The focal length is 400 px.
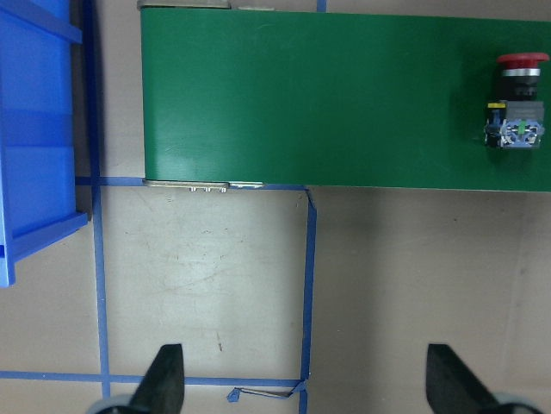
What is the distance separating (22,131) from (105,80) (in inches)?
4.50

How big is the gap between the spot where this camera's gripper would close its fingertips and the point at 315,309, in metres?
0.31

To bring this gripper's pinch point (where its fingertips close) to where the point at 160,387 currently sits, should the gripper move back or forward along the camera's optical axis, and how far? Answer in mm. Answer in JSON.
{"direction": "back", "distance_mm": 42}

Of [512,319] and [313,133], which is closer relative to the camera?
[313,133]

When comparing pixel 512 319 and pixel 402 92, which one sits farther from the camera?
pixel 512 319

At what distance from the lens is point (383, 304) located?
1.531 ft

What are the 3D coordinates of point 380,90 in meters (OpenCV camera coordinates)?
(0.093, -0.106, 0.359)

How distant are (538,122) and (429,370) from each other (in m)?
0.29

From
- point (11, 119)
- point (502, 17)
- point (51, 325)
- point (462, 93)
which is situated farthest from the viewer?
point (51, 325)

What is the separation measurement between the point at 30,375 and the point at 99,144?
0.29 metres

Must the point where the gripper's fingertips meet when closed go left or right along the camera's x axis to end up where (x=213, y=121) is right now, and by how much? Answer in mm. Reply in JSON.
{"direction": "left", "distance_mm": 70}

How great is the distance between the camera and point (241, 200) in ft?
1.46

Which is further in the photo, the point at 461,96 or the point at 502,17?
the point at 502,17

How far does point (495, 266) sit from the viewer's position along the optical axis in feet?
1.50

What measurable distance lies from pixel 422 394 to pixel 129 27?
0.54m

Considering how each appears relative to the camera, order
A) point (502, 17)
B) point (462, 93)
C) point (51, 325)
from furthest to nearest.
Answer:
point (51, 325), point (502, 17), point (462, 93)

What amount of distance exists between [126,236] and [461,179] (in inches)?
14.00

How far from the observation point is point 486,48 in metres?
0.35

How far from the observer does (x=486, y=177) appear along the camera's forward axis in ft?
1.22

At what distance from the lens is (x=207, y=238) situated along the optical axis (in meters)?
0.45

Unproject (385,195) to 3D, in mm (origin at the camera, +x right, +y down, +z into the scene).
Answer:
(119, -15, 444)

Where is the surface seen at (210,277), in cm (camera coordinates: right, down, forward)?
(-7.8, 7.9, 46.0)

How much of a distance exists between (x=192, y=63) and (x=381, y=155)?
0.19m

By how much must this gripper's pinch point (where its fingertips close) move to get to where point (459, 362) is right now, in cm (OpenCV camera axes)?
(4.6, -0.8, -3.2)

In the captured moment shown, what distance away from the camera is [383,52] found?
353mm

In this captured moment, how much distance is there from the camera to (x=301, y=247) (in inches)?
17.89

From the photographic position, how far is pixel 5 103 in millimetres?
312
